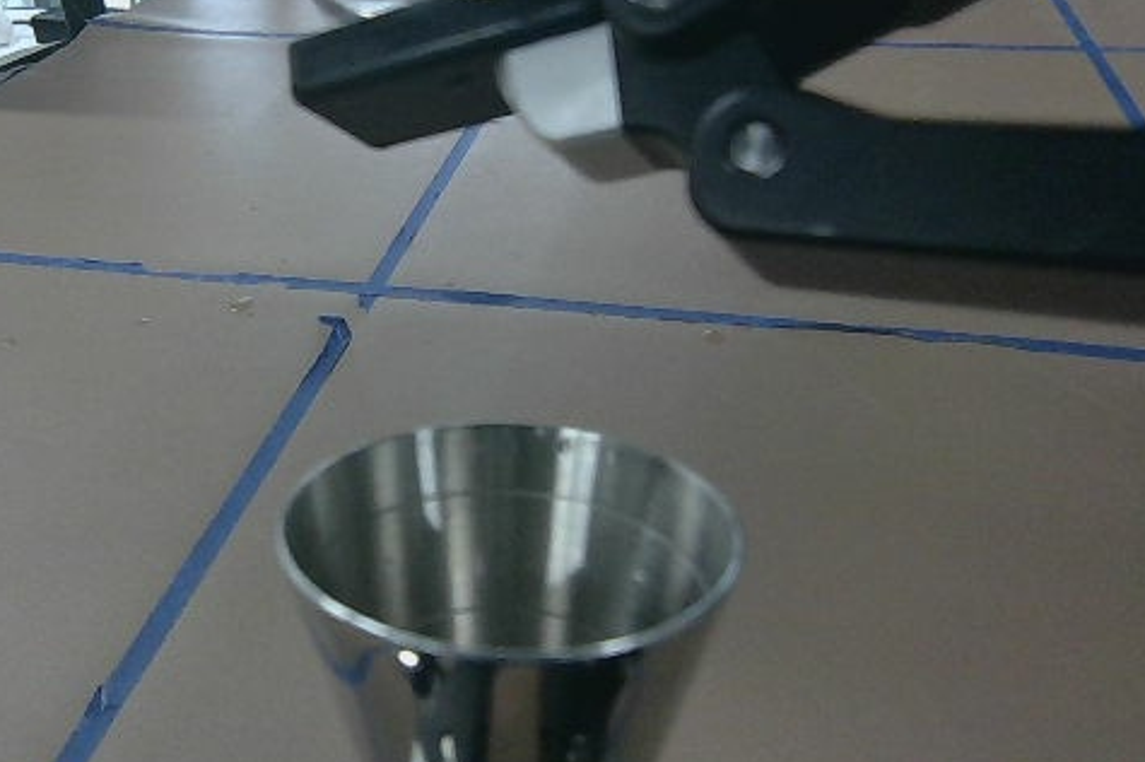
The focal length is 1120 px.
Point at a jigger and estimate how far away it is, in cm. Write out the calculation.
Pixel: (548, 693)
Edge pixels: (316, 648), (697, 648)
Span in the image = 697 - 316 = 381 px
Physical span ≈ 5.6 cm
Depth = focal length * physical span / span in the image = 1120 * 5.6 / 381 = 16.5 cm
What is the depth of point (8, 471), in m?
0.461
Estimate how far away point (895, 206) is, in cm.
10.0
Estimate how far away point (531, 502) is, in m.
0.198
